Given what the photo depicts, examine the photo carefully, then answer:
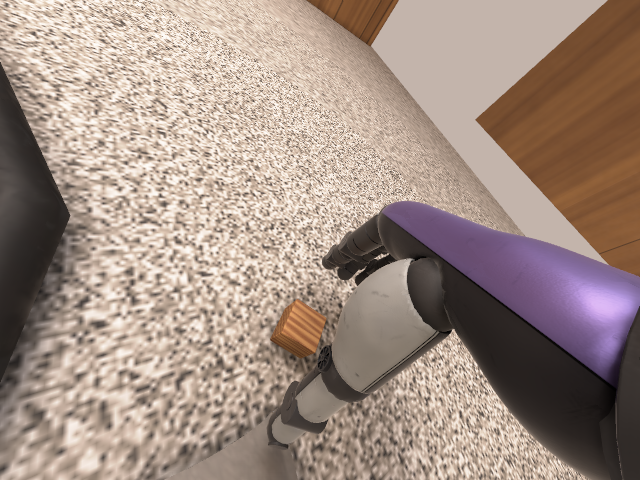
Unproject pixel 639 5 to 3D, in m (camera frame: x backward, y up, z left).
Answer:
(-2.762, 2.749, -3.745)

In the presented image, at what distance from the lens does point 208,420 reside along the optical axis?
23.3 cm

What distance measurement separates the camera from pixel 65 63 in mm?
363

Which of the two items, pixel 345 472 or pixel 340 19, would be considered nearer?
pixel 345 472

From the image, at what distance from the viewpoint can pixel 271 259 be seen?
371mm

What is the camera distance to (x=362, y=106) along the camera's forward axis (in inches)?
41.46

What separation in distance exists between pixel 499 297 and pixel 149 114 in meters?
0.52

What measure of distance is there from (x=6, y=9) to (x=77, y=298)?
49.1 cm

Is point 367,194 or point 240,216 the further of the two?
point 367,194

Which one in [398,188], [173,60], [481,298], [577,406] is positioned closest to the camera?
[577,406]

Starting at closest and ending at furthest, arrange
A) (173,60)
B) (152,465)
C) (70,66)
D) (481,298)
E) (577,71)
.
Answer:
(481,298) < (152,465) < (70,66) < (173,60) < (577,71)

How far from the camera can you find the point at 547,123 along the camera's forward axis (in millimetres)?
3404

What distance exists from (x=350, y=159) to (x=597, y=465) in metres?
0.71

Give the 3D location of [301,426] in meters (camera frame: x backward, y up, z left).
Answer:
(-0.175, -0.139, 0.014)

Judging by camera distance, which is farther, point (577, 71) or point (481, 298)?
point (577, 71)

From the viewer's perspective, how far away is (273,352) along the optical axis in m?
0.30

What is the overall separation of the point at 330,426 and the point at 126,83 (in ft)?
2.02

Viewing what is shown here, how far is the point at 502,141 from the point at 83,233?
199.07 inches

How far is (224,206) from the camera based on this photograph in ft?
1.24

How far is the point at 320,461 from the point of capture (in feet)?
0.86

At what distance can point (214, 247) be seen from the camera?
0.33m

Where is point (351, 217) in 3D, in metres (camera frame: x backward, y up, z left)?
(-0.548, 0.052, -0.073)

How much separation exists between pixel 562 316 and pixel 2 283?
31.9 centimetres
